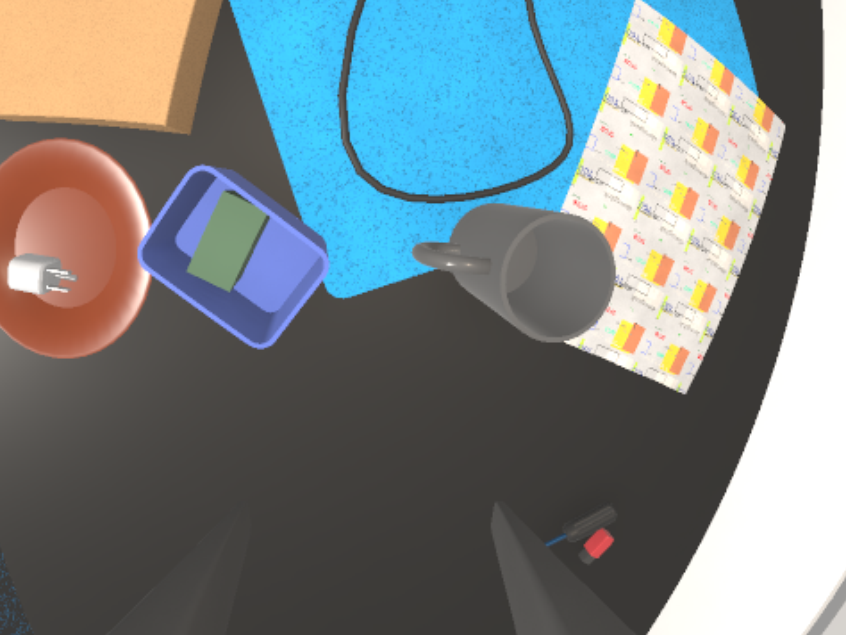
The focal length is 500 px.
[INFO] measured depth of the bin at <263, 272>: 33.9 cm
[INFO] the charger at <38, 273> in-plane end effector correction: left: 22.8 cm; up: 5.3 cm
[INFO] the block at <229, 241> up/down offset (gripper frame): up: 6.5 cm
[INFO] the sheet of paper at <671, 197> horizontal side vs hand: right
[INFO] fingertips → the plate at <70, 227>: 30.7 cm
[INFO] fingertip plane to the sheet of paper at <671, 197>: 25.2 cm
